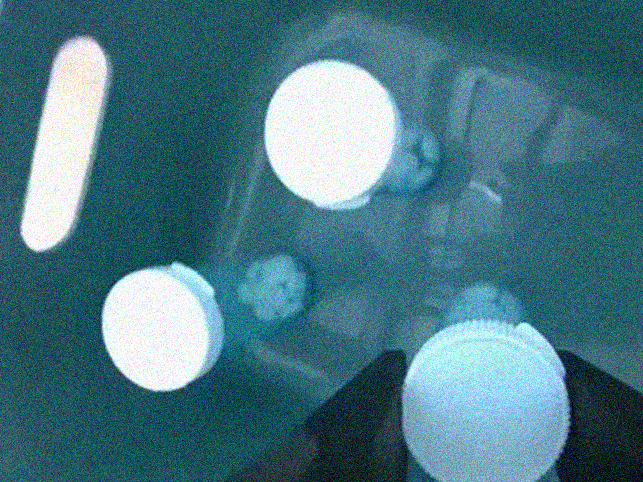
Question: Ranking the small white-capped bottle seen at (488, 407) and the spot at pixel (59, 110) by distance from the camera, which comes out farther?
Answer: The spot at pixel (59, 110).

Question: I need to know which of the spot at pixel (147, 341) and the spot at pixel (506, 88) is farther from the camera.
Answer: The spot at pixel (506, 88).

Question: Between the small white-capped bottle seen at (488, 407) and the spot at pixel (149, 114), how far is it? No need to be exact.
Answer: 0.11 m.

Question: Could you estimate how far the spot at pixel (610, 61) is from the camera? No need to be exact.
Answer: 0.14 m.

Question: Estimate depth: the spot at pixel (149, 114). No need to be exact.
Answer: 0.16 m.

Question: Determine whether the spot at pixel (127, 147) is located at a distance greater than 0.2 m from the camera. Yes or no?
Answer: No.

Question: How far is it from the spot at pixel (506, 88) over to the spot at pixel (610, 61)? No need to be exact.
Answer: 0.03 m.

